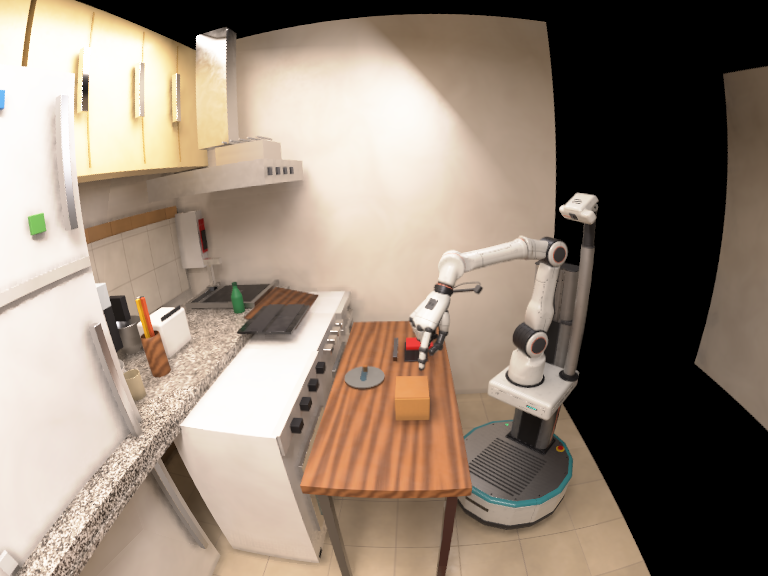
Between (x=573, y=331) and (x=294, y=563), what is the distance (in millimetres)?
1617

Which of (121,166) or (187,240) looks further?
(187,240)

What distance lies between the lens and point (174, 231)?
2.197 m

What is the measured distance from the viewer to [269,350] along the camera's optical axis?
1.601 m

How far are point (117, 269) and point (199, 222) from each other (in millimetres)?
718

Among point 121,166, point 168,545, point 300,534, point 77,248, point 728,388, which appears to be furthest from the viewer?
point 728,388

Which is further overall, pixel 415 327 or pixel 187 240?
pixel 187 240

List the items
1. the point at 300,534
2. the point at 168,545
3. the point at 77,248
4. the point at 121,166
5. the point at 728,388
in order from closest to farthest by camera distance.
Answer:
the point at 77,248
the point at 168,545
the point at 300,534
the point at 121,166
the point at 728,388

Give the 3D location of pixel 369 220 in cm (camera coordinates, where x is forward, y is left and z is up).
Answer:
(220.9, 9.1, 42.3)

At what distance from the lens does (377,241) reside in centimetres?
225.0

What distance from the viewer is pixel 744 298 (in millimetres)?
1825

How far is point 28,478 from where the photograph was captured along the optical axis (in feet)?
1.556

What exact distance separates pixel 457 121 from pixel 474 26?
0.665m

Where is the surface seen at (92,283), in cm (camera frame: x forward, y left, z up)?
(82.1, 87.3, 1.3)

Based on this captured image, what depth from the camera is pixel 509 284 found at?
2285 mm

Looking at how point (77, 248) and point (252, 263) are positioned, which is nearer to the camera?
point (77, 248)

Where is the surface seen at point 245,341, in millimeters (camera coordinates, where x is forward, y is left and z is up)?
(1680, 692, -267)

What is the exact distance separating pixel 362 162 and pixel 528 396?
1.608 meters

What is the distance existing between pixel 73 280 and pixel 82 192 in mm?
1021

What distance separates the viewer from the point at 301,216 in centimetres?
222.5

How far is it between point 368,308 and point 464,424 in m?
1.025

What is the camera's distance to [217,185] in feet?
4.967

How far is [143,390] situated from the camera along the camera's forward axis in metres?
1.118
